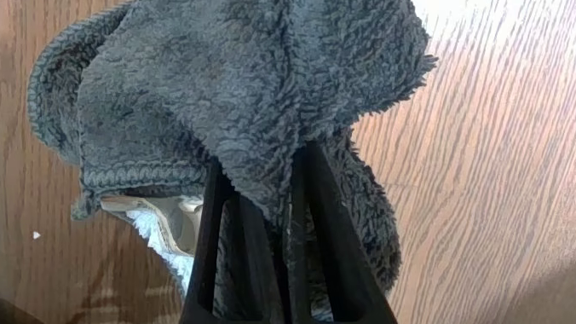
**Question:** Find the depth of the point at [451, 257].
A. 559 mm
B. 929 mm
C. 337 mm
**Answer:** A

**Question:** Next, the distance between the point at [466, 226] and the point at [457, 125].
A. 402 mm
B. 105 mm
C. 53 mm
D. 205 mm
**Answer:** B

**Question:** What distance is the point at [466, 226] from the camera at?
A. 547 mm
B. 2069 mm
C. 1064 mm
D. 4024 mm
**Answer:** A

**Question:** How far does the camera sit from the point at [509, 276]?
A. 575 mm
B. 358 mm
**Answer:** A

